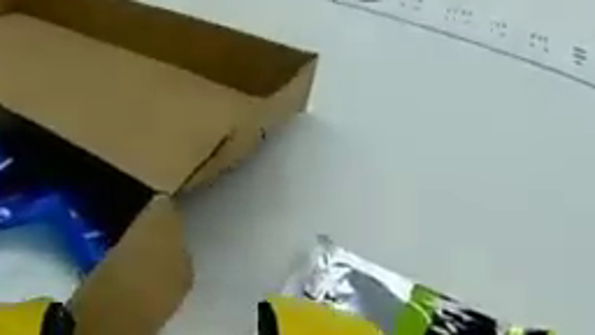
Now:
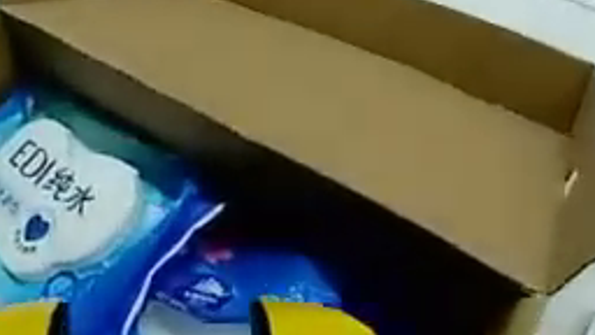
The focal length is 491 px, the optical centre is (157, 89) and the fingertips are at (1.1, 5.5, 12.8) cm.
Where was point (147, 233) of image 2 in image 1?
out of view
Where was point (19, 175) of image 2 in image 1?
out of view
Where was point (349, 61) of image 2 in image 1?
[126, 65]
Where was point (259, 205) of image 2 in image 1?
[32, 159]
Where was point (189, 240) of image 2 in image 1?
out of view
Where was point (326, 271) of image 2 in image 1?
[70, 198]
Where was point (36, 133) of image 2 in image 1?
out of view
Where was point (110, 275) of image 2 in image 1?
out of view
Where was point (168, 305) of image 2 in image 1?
out of view
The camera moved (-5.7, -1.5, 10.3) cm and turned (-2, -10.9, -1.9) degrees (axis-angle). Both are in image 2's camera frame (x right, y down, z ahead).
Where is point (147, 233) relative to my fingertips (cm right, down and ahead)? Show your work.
Match in image 1: out of view, so can't triangulate
Depth ≈ 18.7 cm
Right of the camera ≈ -0.4 cm
Down from the camera ≈ 5.7 cm
Offset = (right, down, depth) - fingertips = (-0.4, 5.7, 18.7) - (1.1, 5.5, 12.8) = (-1.5, 0.2, 5.9) cm
Is that point where the fingertips would close? no
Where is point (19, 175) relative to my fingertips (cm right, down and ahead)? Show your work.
Match in image 1: out of view, so can't triangulate
Depth ≈ 24.7 cm
Right of the camera ≈ -7.2 cm
Down from the camera ≈ 4.5 cm
Offset = (right, down, depth) - fingertips = (-7.2, 4.5, 24.7) - (1.1, 5.5, 12.8) = (-8.3, -1.0, 11.9) cm
Is that point where the fingertips would close? no
